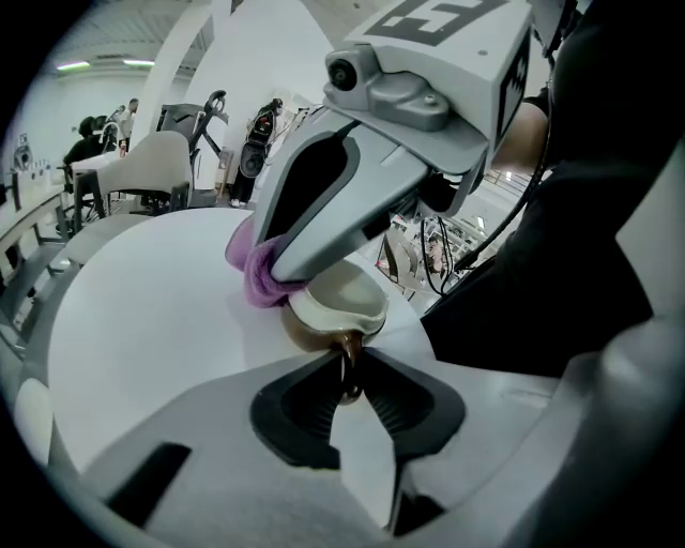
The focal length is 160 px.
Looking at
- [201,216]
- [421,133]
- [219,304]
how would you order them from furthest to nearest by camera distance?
1. [201,216]
2. [219,304]
3. [421,133]

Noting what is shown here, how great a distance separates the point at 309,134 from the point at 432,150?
0.085m

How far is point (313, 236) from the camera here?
92 millimetres

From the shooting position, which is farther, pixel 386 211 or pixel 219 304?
pixel 219 304

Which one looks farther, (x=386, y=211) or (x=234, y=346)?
(x=234, y=346)

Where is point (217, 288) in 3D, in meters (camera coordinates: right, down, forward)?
(-0.136, 0.018, 0.145)

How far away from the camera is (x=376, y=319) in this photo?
104 mm

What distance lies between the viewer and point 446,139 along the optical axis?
6.3 cm

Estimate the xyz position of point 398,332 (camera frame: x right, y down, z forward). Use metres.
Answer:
(0.078, 0.091, 0.226)

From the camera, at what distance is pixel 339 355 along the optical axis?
0.086 meters

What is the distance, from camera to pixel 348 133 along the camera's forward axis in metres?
0.089

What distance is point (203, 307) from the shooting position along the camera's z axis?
120 millimetres

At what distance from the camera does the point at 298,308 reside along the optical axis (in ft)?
0.327

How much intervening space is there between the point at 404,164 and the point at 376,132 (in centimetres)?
3.0

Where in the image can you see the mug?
(336,303)

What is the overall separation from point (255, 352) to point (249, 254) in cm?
8.4

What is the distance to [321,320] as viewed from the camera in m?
0.096

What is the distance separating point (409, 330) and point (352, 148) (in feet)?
0.818
